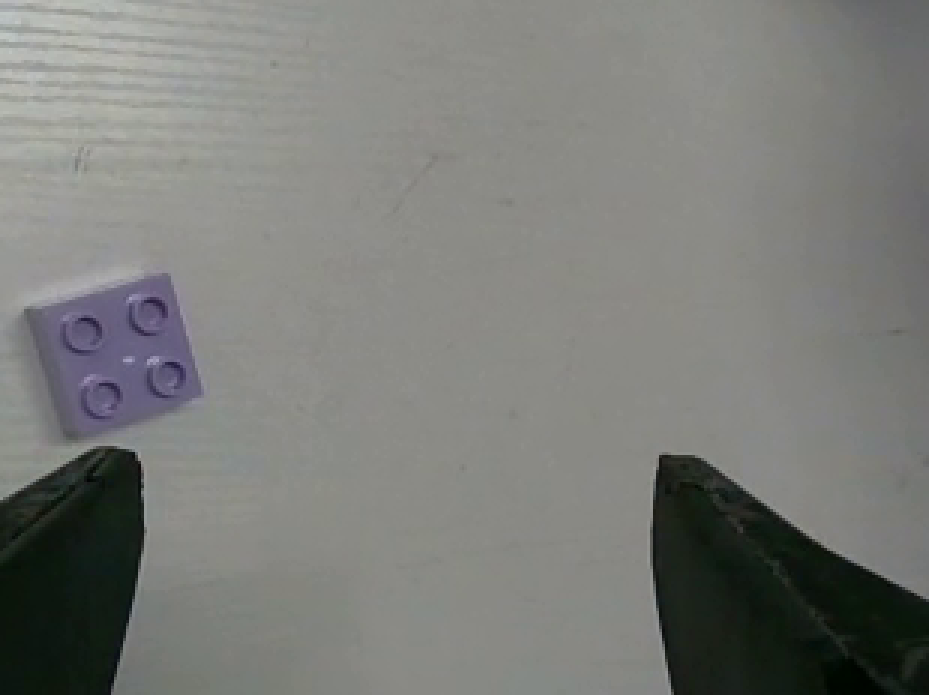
> i wonder if the purple lego is wider than 7 centimeters
Write 1 for yes and 0 for no.
0
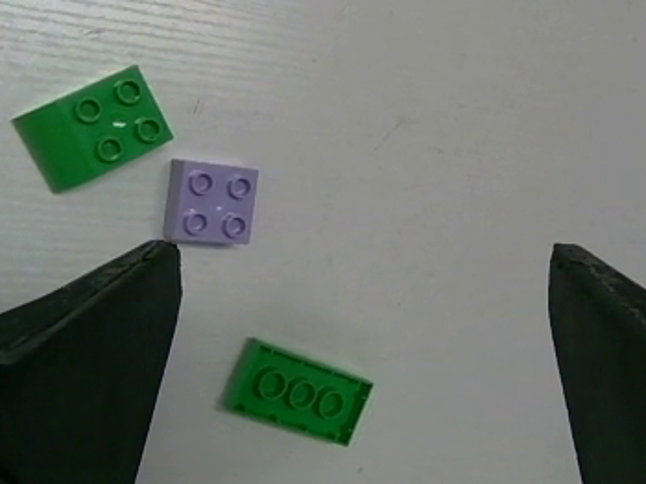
> i wonder if the square dark green brick seen at (98, 128) is wider than 5.7 centimeters
Write 1 for yes and 0 for no.
0
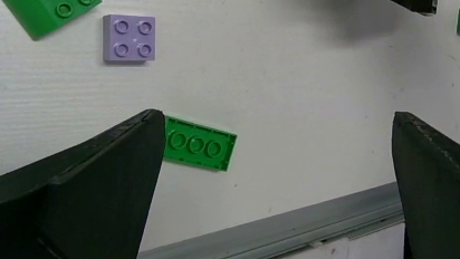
> i wonder if the purple brick is wider than 2 centimeters
Write 1 for yes and 0 for no.
1
